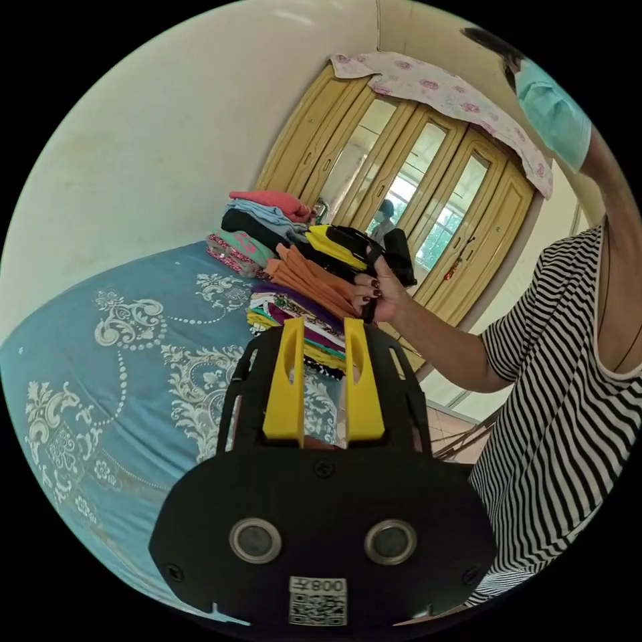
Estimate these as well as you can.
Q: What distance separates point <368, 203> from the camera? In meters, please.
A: 1.040
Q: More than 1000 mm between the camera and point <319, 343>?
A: No.
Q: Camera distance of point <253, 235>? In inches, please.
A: 32.2
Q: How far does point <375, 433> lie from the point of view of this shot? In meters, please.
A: 0.062
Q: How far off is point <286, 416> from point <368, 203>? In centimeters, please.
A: 131.3
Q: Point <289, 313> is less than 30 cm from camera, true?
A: No.
